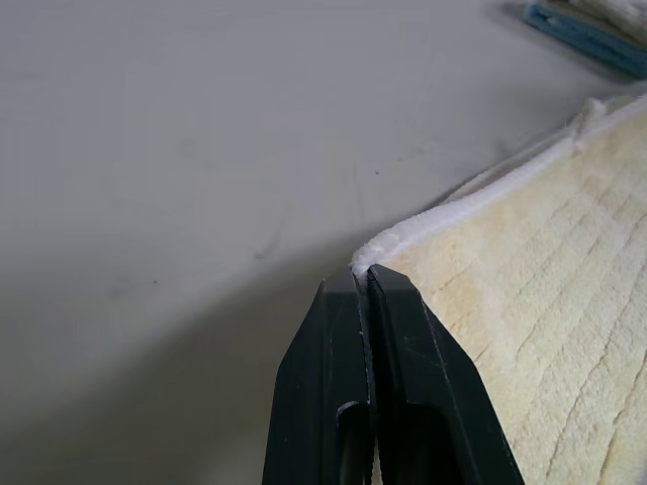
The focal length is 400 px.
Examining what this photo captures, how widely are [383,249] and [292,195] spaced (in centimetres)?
8.7

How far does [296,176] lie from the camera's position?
0.648ft

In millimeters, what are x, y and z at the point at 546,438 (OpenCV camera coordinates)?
(65, 56, 113)

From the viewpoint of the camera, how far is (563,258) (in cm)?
16.3

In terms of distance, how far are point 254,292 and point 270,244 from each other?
26 mm

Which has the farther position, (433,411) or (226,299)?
(226,299)

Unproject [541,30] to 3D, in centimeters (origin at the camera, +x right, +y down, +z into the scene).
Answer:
(26.6, -26.2, 47.4)

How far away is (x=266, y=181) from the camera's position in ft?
0.622

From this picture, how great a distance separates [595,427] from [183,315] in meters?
0.136

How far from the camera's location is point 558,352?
0.434 feet

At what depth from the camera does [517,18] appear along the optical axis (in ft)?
1.566

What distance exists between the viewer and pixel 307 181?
7.76 inches

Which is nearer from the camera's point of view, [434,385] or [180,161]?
[434,385]

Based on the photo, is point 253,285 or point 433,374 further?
point 253,285

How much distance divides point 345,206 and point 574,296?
0.103 m

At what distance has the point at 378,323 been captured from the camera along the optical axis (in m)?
0.074

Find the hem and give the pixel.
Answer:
(475, 203)

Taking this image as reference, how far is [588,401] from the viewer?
0.406 ft
